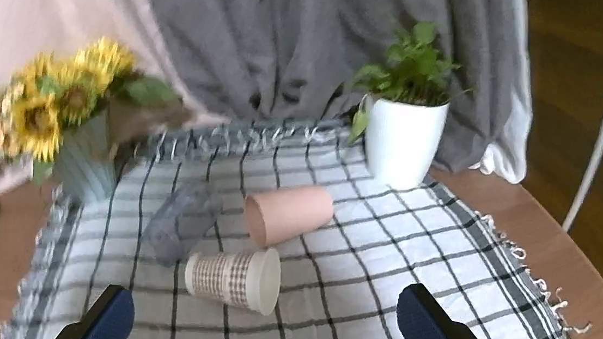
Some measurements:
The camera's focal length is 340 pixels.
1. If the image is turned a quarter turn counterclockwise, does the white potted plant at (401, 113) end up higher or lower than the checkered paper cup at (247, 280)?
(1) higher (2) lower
1
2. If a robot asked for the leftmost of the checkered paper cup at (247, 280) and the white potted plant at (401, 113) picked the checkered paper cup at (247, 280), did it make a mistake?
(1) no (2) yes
1
